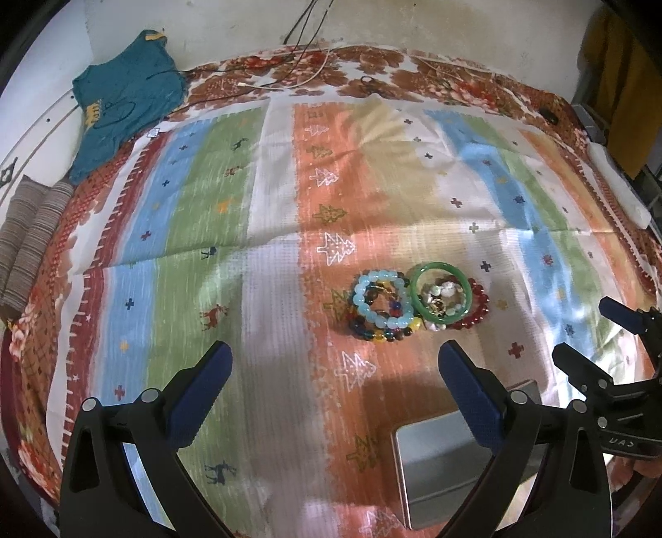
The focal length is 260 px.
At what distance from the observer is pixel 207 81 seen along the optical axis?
534 millimetres

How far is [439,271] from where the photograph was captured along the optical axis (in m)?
0.287

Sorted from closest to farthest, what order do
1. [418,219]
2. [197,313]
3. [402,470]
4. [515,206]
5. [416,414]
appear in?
1. [402,470]
2. [416,414]
3. [197,313]
4. [418,219]
5. [515,206]

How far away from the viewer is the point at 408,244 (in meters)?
0.299

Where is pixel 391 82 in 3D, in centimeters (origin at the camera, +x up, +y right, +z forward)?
(54.1, 15.8, 56.1)

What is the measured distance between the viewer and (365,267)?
286 millimetres

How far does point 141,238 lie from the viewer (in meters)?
0.293

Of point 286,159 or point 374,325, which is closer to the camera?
point 374,325

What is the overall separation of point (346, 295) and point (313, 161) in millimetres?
226

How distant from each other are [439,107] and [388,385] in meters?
0.651

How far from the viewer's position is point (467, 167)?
1.272ft

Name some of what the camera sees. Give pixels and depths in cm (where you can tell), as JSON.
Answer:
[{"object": "multicoloured bead bracelet", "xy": [385, 328]}, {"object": "light blue bead bracelet", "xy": [383, 299]}, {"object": "striped cloth", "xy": [272, 231], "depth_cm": 30.1}, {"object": "green bangle", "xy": [443, 296]}]

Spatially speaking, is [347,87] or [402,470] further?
[347,87]

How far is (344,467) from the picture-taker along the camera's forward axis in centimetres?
17.7

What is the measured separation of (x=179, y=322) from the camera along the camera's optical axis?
238 millimetres

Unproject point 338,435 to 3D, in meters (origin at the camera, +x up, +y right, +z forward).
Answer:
(-0.145, 0.003, 0.193)

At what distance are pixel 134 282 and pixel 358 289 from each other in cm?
28.8

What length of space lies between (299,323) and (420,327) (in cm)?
12.6
